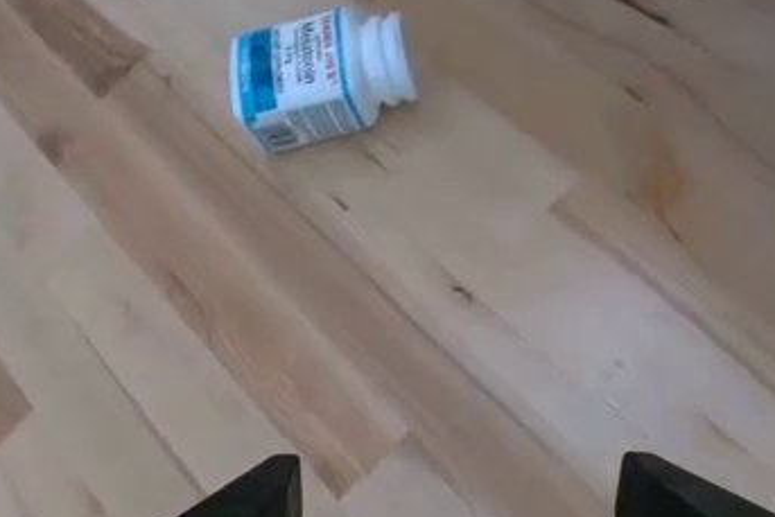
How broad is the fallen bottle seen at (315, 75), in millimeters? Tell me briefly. Width-wise, the fallen bottle seen at (315, 75) comes in at 54 mm.
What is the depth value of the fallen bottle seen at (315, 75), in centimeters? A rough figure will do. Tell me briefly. The depth of the fallen bottle seen at (315, 75) is 33 cm.
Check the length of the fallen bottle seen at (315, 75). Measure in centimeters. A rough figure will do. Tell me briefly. The longest measurement of the fallen bottle seen at (315, 75) is around 8 cm.
